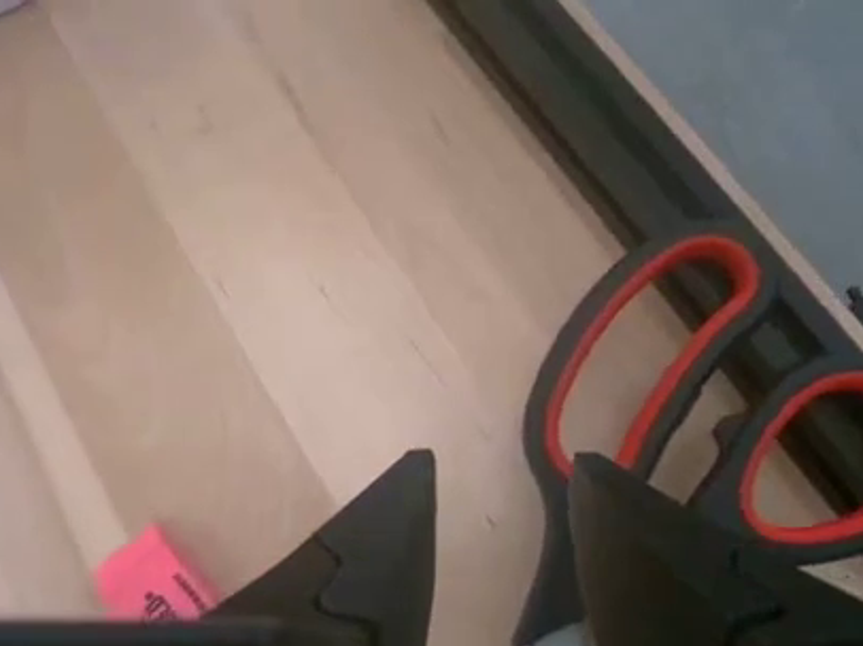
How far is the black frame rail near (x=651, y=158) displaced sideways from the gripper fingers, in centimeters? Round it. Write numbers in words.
four centimetres right

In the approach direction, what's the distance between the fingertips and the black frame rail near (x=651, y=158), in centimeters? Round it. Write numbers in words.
eight centimetres

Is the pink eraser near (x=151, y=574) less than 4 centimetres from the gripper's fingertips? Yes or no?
no

